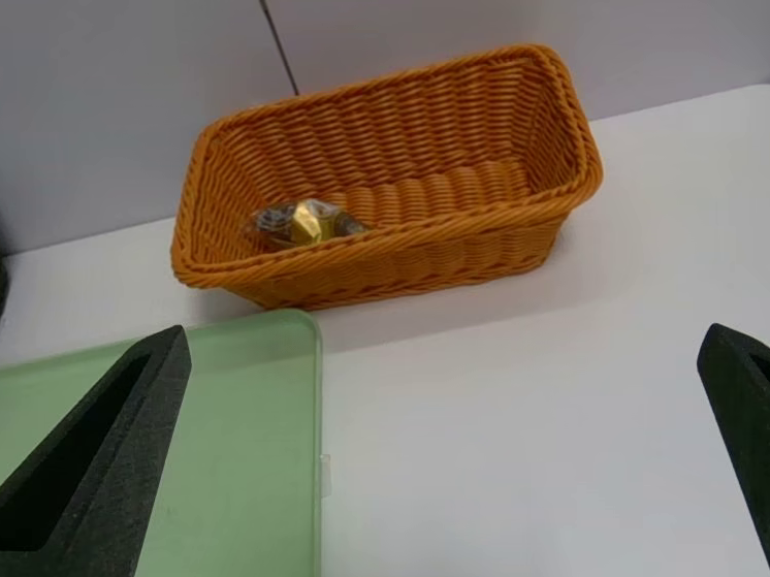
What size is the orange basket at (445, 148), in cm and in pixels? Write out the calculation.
True size ~ 29.2 cm
Edges: (174, 240), (593, 141)
Apparent size = sqrt((593 - 174)**2 + (240 - 141)**2) = 431 px
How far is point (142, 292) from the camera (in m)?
0.589
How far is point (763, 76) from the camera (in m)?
0.550
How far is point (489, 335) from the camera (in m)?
0.468
